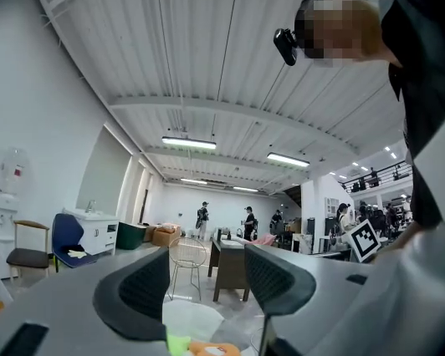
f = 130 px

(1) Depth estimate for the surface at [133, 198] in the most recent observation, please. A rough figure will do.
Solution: 3.5 meters
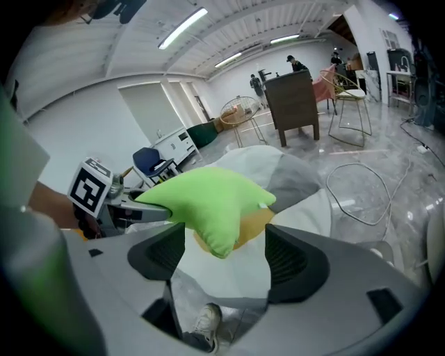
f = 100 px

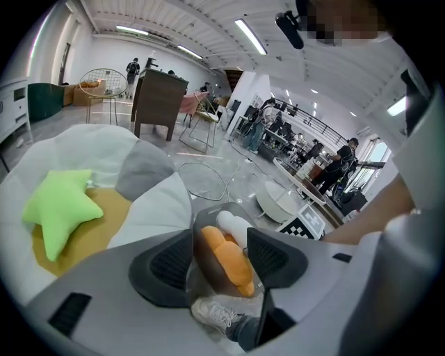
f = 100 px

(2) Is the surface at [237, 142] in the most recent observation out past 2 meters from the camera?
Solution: yes
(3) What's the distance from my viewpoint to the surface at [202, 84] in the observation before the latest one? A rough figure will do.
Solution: 4.1 meters
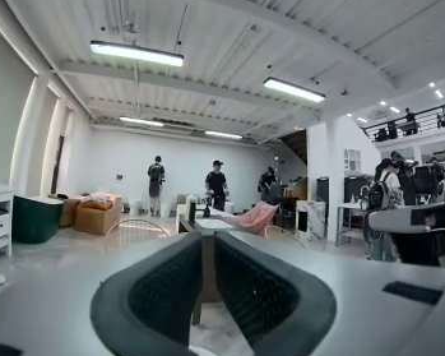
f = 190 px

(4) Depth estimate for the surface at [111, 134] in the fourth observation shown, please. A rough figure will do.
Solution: 4.5 meters
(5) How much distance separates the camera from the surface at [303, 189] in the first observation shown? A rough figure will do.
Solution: 4.4 meters
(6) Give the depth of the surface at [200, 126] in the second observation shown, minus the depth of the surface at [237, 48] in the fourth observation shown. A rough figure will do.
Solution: 0.5 meters
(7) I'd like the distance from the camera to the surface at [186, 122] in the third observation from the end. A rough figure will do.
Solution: 3.2 meters
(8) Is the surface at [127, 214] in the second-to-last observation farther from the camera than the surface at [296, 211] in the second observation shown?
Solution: no
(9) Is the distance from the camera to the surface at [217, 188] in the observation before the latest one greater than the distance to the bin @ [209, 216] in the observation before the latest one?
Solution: yes
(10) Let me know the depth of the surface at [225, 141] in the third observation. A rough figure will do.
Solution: 2.4 meters
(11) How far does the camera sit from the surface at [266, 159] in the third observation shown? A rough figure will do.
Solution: 3.0 meters
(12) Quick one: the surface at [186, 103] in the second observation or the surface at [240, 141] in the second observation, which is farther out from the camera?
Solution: the surface at [186, 103] in the second observation
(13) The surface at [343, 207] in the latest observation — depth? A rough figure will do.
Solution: 3.4 meters
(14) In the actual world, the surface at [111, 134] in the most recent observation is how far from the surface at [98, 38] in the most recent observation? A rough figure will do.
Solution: 3.1 meters
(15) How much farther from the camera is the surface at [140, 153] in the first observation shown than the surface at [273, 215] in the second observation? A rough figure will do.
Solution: 2.9 meters
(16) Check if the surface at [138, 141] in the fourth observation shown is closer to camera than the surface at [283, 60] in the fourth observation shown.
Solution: no
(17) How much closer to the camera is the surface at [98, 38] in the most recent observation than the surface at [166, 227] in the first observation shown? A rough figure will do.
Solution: 1.5 meters
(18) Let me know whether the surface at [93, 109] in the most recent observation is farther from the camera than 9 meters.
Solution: no
